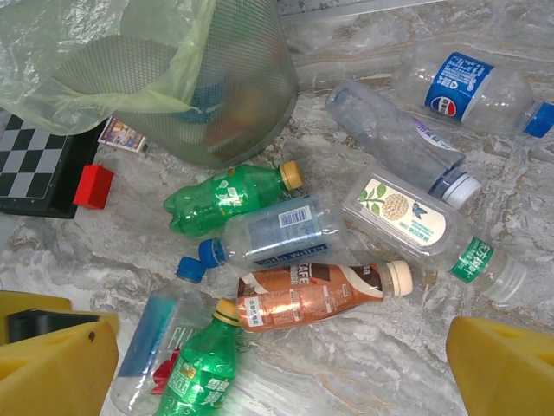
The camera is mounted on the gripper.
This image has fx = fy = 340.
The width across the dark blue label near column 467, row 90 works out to 0.041 meters.
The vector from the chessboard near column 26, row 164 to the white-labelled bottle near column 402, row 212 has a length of 0.558 meters.
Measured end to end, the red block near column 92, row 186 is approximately 0.065 meters.
